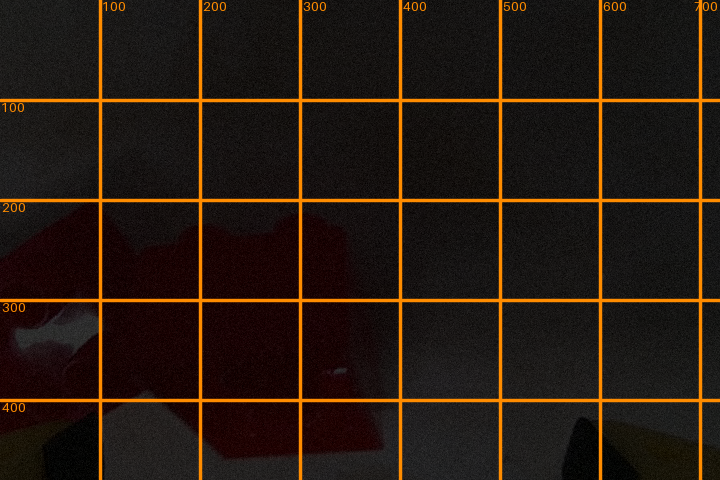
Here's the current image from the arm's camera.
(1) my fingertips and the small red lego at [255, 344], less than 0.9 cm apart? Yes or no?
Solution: no
